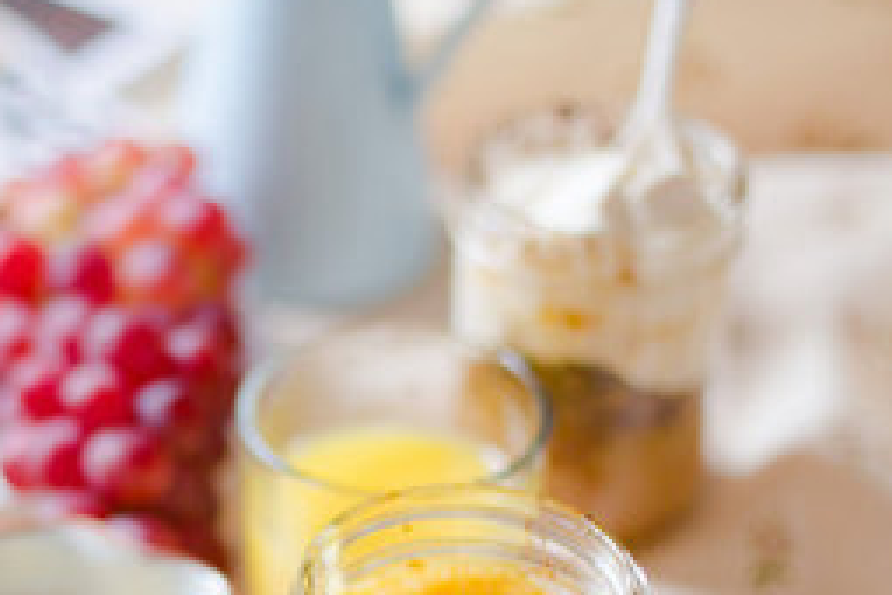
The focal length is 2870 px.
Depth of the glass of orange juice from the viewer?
72.3 cm

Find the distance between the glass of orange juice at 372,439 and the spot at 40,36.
25.2 cm

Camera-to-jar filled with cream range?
69.5 cm

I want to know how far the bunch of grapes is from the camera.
73.6 cm

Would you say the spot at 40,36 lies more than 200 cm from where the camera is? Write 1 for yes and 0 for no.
0

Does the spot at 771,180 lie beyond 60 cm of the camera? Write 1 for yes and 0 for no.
1

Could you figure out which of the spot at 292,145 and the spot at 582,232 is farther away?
the spot at 292,145

